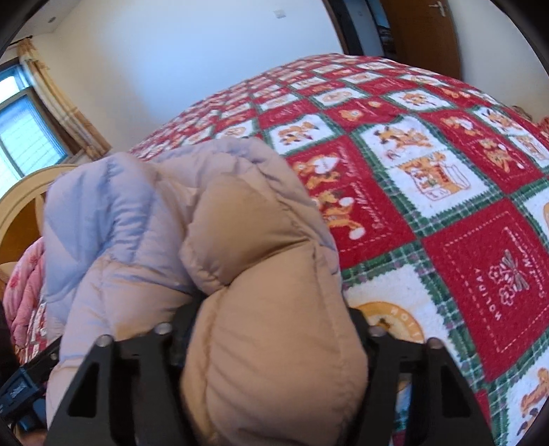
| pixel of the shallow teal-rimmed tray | not in the image |
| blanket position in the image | (x=451, y=191) |
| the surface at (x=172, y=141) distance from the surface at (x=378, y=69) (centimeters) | 59.5 |
